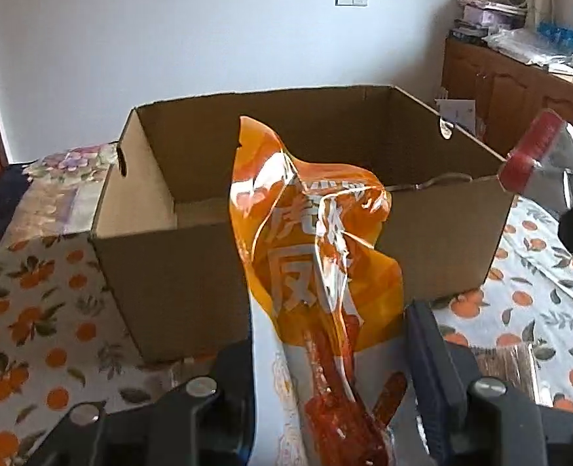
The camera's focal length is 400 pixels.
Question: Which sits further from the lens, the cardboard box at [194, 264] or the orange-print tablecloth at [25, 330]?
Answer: The orange-print tablecloth.

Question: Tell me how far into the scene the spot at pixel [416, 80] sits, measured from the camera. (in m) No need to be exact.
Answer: Approx. 2.10m.

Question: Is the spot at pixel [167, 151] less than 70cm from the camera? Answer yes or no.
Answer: Yes.

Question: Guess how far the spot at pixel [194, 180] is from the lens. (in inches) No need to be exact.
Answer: Approx. 18in.

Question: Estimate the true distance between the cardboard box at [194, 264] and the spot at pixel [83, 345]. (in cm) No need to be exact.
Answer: Approx. 15cm.

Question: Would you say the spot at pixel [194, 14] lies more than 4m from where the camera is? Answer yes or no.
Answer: No.

